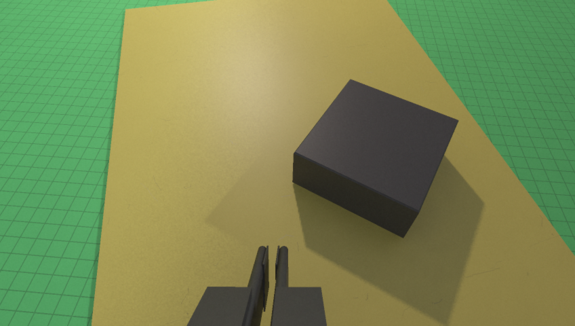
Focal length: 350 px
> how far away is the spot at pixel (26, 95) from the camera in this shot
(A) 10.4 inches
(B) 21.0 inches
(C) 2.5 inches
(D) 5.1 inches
(A)
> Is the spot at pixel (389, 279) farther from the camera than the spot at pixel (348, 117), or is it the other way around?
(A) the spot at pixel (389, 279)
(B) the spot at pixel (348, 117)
(B)
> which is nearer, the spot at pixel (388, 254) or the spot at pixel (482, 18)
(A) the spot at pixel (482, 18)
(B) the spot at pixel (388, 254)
(B)
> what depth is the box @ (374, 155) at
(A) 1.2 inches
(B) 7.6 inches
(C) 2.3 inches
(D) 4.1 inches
(B)
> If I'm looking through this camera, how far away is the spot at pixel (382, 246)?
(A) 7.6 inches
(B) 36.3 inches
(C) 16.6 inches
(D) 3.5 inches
(A)
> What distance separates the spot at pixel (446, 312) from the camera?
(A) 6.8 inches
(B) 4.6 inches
(A)
